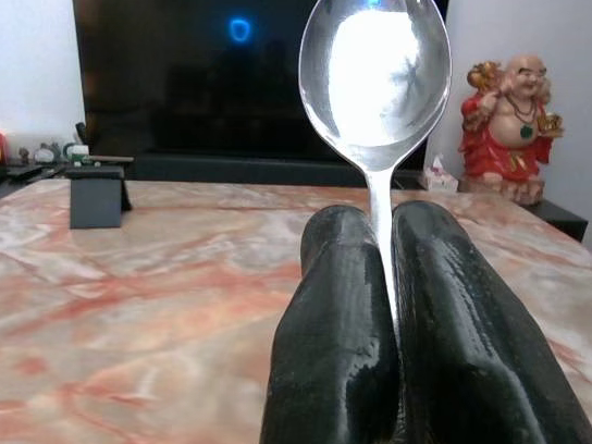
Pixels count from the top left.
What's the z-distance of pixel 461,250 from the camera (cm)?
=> 7.4 cm
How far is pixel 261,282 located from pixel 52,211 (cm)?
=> 37.4 cm
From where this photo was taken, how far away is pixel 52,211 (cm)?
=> 64.8 cm
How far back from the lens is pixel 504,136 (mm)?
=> 1340 mm
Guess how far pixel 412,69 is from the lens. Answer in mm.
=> 116 mm
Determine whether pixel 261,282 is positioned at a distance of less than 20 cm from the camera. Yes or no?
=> no
